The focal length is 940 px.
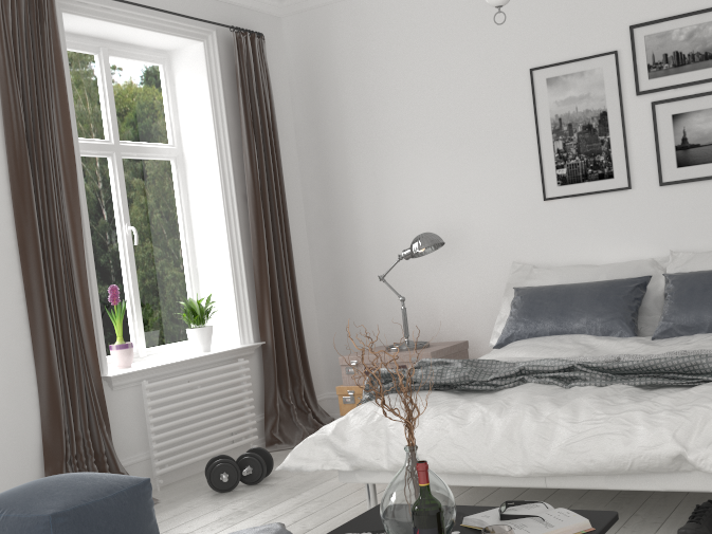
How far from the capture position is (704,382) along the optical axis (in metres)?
3.48

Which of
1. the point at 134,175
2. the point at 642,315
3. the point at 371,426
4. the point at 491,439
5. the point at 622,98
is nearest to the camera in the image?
the point at 491,439

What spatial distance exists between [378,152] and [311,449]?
2923 millimetres

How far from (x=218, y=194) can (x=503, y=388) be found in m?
2.75

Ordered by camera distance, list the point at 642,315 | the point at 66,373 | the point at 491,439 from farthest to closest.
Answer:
the point at 642,315, the point at 66,373, the point at 491,439

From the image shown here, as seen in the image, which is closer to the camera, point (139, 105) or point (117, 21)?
point (117, 21)

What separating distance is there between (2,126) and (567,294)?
3040 mm

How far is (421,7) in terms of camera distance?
612cm

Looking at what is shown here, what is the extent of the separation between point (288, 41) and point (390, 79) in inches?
35.0

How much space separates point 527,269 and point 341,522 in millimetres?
2247

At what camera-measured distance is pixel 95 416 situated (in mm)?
4800

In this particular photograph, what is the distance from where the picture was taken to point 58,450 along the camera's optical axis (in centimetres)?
463

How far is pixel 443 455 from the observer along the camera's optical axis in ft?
11.7

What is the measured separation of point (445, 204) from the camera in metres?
6.11

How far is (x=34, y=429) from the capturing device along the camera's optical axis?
4620mm

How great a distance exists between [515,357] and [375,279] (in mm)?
1888

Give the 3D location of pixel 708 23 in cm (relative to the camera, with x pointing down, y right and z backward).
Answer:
(-135, 196, -517)

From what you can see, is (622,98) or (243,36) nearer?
(622,98)

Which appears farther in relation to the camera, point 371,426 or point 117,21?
point 117,21

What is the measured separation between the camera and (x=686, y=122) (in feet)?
17.3

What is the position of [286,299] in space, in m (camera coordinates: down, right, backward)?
(0.22, -0.46, -6.21)

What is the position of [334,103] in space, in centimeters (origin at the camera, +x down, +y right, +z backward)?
(-113, -14, -651)

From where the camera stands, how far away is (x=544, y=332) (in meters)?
5.08
